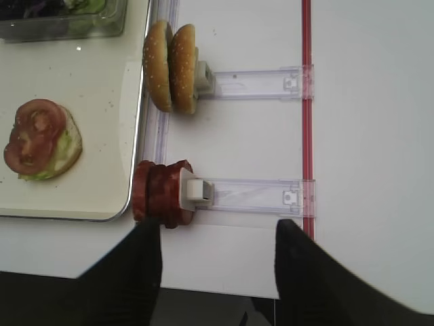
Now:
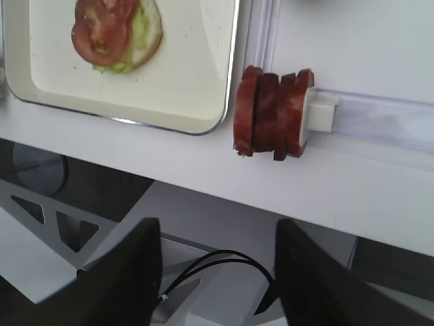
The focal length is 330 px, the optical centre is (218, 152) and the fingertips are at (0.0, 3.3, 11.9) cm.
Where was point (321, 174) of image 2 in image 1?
[207, 245]
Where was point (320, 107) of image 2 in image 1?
[193, 181]
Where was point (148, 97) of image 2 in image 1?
[65, 199]
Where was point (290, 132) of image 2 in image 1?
[172, 197]
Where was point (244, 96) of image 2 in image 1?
[138, 176]
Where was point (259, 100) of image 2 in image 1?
[151, 180]
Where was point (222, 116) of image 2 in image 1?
[125, 204]
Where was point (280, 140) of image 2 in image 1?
[166, 205]
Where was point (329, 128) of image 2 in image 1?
[201, 195]
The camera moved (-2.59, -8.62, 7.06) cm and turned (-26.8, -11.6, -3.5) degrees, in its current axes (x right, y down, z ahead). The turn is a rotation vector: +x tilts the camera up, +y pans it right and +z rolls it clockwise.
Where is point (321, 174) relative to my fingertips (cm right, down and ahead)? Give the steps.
Same point in image 1: (207, 245)
Lens distortion: small
Corrected for the turn = (207, 245) rotated by (26.8, 11.6, 3.5) degrees = (274, 88)
Disparity in y = 88 − 174 = -86 px
Pixels from centre = 88 − 152 = -64 px
Depth = (focal length × move down − pixels from centre × move ahead) ÷ disparity = (330 × (-8.62) − (-64) × 7.06) ÷ (-86) = (-2844.6 − (-451.84)) ÷ (-86) = -2392.76 ÷ (-86) = 27.8 cm
Right of the camera = (x − centre x) × depth ÷ focal length = (321 − 218) × 27.8 ÷ 330 = 8.7 cm
Down from the camera = (y − centre y) × depth ÷ focal length = (174 − 152) × 27.8 ÷ 330 = 1.9 cm
From the fingertips = (right, down, depth) − fingertips = (8.7, 1.9, 27.8) − (0.0, 3.3, 11.9) = (8.7, -1.4, 15.9) cm
Is that point where the fingertips would close? no
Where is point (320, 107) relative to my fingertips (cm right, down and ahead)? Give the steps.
Same point in image 1: (193, 181)
Lens distortion: small
Corrected for the turn = (193, 181) rotated by (26.8, 11.6, 3.5) degrees = (265, 20)
Disparity in y = 20 − 107 = -87 px
Pixels from centre = 20 − 152 = -132 px
Depth = (focal length × move down − pixels from centre × move ahead) ÷ disparity = (330 × (-8.62) − (-132) × 7.06) ÷ (-87) = (-2844.6 − (-931.92)) ÷ (-87) = -1912.68 ÷ (-87) = 22.0 cm
Right of the camera = (x − centre x) × depth ÷ focal length = (320 − 218) × 22.0 ÷ 330 = 6.8 cm
Down from the camera = (y − centre y) × depth ÷ focal length = (107 − 152) × 22.0 ÷ 330 = -3.0 cm
From the fingertips = (right, down, depth) − fingertips = (6.8, -3.0, 22.0) − (0.0, 3.3, 11.9) = (6.8, -6.3, 10.1) cm
Is that point where the fingertips would close? no
